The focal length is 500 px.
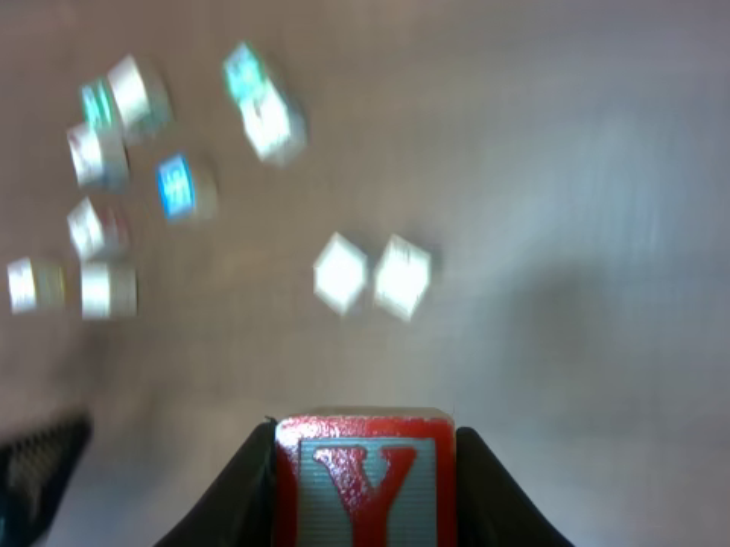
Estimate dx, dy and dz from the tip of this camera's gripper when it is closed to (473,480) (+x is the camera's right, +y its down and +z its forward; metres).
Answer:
(0.013, -0.003, -0.021)

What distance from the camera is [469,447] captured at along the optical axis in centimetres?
8.3

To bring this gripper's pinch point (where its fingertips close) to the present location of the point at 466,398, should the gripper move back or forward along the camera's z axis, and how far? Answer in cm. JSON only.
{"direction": "forward", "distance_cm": 23.1}

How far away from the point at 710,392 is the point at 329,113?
306mm

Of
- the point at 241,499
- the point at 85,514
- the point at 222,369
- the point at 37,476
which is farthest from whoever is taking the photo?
the point at 85,514

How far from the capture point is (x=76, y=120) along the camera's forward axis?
463 millimetres

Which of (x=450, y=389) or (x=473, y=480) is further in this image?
(x=450, y=389)

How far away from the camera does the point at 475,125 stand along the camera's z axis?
32.5cm

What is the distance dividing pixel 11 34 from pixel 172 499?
475 mm

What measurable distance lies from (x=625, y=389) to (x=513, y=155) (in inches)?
6.31

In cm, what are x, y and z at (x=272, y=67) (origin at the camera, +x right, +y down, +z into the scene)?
(-7.1, -16.0, 38.4)

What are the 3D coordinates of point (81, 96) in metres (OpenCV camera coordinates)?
(-0.262, -0.164, 0.461)

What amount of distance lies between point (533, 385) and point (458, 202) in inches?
5.03

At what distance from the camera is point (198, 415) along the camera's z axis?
0.410 m

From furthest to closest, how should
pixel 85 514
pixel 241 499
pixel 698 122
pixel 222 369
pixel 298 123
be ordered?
1. pixel 85 514
2. pixel 222 369
3. pixel 298 123
4. pixel 698 122
5. pixel 241 499

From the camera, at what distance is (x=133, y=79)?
39.5cm

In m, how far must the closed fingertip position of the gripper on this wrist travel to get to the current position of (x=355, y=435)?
0.017

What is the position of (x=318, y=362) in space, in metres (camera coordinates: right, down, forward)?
(-0.034, 0.066, 0.368)

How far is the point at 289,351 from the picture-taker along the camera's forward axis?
37.7 centimetres

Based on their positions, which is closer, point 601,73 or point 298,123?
point 601,73

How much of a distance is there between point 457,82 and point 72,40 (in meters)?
0.373

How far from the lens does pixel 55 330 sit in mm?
473

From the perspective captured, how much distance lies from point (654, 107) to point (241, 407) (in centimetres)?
35.6

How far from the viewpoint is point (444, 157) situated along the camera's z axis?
33.2cm

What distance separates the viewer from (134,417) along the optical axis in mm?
436

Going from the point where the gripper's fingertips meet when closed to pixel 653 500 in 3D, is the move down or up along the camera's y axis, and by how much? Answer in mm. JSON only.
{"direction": "down", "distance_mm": 100}
